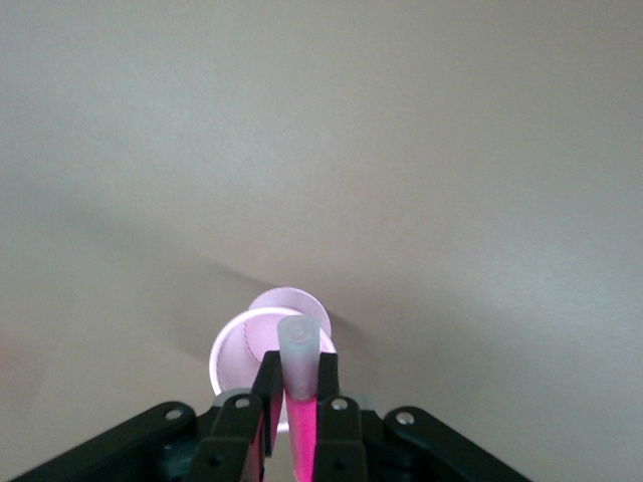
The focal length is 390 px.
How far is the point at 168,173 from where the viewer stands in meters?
0.355

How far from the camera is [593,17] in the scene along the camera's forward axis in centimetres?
34.8

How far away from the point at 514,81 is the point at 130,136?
1.161ft

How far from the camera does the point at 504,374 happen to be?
1.216ft

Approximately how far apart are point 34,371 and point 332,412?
37.9 centimetres

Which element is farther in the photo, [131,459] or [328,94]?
[328,94]

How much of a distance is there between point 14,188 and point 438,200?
1.277 ft

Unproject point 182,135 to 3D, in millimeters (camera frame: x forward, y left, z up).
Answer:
(352, 129, 100)

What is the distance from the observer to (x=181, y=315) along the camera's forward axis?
36.3 cm

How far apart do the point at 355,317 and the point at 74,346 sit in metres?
0.266

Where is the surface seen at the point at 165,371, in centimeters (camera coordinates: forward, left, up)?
(36.7, 15.1, -11.9)

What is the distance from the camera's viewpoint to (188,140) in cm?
35.3

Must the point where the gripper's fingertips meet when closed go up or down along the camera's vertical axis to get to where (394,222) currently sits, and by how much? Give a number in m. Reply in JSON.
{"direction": "up", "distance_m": 0.083}

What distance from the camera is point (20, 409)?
1.206 feet

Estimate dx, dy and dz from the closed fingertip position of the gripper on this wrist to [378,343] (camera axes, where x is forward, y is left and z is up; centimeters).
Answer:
(20.3, -6.1, -3.1)

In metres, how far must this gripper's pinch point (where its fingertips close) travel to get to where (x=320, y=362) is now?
0.025

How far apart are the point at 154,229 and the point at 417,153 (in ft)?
0.826

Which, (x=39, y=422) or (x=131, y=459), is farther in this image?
(x=39, y=422)

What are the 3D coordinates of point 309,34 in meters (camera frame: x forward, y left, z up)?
(0.348, 0.013, 0.189)

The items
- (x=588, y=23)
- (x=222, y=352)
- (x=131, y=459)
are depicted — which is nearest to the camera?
(x=131, y=459)

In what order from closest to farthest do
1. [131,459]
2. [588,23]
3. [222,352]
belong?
[131,459]
[222,352]
[588,23]

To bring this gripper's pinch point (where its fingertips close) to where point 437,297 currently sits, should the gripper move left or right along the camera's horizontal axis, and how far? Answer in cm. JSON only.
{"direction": "right", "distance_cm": 11.7}

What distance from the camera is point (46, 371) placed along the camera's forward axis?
36.5 cm

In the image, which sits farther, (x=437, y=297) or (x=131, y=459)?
(x=437, y=297)

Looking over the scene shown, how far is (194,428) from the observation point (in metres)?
0.112

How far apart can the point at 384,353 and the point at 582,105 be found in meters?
0.293

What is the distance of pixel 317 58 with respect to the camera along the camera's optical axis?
0.349 m
